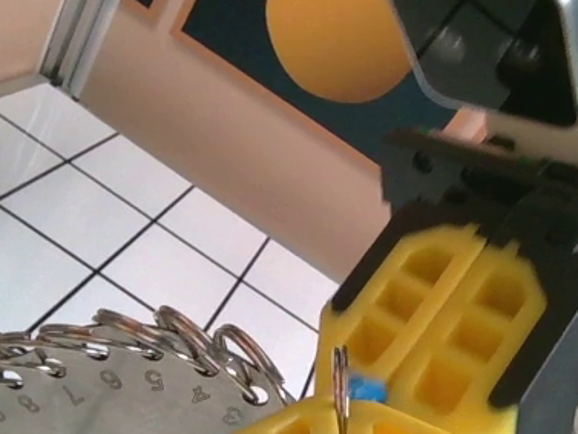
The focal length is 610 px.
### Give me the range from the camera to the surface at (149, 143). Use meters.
Approximately 0.759 m.

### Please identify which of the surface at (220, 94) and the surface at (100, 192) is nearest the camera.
The surface at (100, 192).

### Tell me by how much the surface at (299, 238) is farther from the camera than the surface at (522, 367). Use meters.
Approximately 0.637 m.

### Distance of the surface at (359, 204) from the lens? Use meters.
Approximately 0.720 m.

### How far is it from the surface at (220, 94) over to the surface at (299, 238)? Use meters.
Approximately 0.198 m.

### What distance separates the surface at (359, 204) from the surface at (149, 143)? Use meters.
Approximately 0.270 m.

